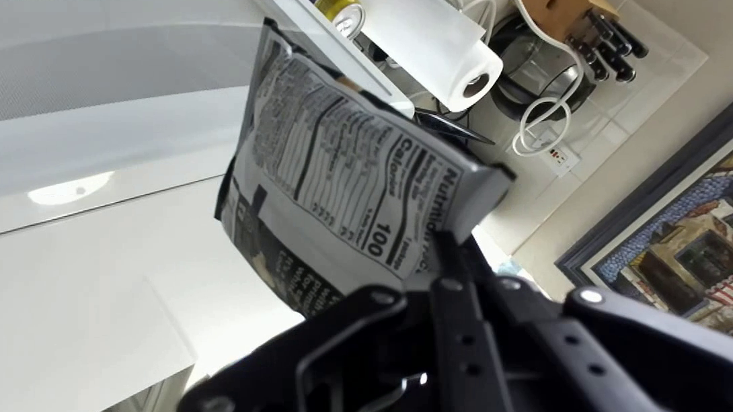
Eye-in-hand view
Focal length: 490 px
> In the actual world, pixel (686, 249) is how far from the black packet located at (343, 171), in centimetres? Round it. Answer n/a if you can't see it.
about 113 centimeters
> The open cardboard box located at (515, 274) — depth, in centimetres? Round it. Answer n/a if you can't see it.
n/a
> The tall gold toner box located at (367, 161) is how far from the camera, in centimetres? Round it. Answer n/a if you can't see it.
n/a
